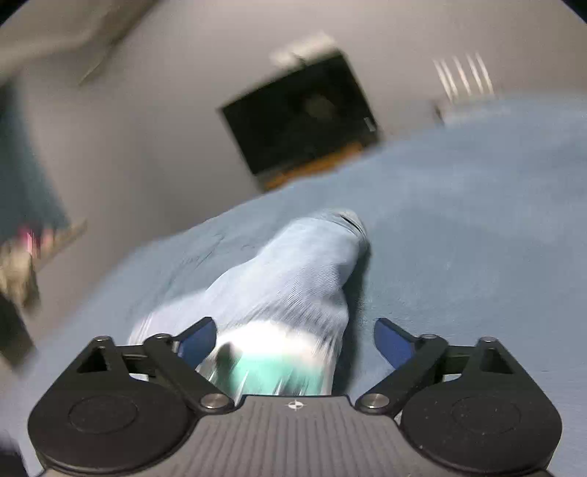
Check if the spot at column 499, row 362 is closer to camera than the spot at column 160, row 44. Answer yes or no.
yes
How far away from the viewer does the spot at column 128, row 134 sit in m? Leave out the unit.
1.59
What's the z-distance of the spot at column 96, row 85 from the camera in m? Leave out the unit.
1.42
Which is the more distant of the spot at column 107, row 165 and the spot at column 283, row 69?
spot at column 107, row 165
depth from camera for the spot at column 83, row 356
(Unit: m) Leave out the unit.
0.06
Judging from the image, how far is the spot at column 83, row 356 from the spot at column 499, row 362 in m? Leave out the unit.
0.14
